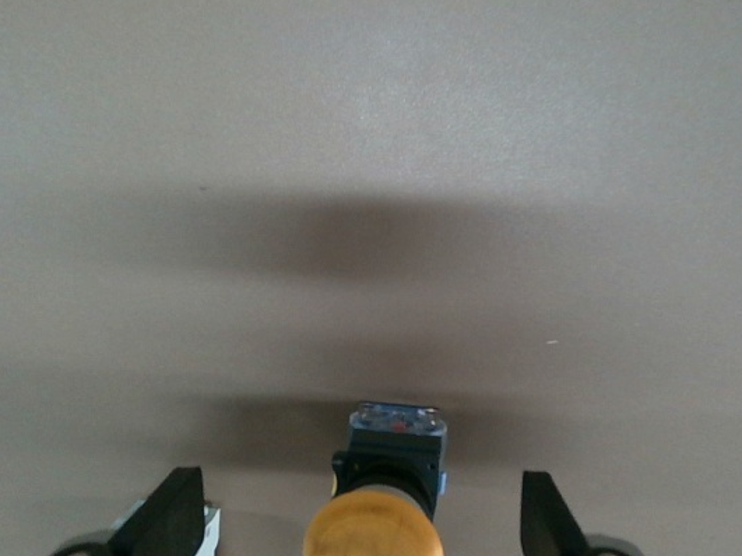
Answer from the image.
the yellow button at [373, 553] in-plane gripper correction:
Right: 0.1 inches / down: 0.3 inches.
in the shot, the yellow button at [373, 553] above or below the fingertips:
Below.
